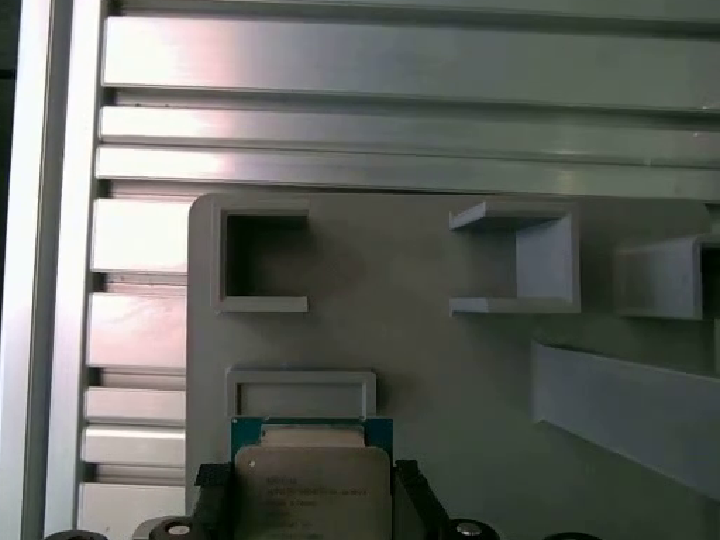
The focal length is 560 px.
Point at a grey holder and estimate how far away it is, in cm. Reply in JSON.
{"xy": [544, 226], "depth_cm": 20.5}
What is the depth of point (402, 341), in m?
0.23
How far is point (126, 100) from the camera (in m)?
0.24
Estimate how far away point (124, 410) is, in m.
0.23
